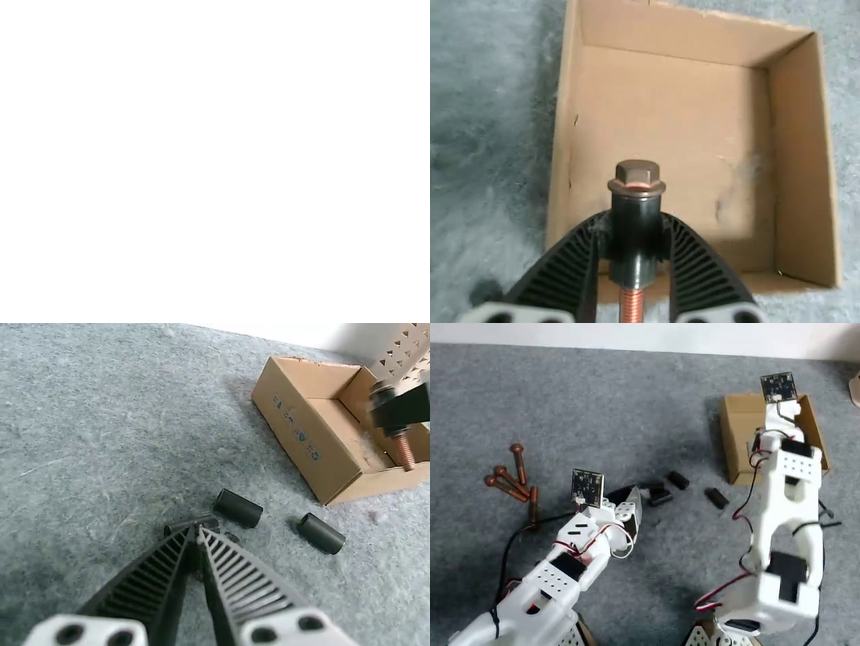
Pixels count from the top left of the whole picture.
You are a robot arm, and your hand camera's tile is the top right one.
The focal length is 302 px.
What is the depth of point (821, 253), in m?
0.174
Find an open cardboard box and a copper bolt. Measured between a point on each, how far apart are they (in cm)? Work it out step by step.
Open cardboard box: pixel (578, 134), depth ≈ 19.7 cm
Copper bolt: pixel (636, 176), depth ≈ 10.7 cm
Difference across the image ≈ 4.8 cm
Depth difference = 19.7 − 10.7 = 9.0 cm
Straight-line distance = √(difference across the image² + depth difference²) = √(4.8² + 9.0²) = 10.2 cm
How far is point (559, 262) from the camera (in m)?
0.092
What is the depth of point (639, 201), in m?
0.106
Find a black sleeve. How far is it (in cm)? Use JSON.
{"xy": [632, 245], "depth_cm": 10.9}
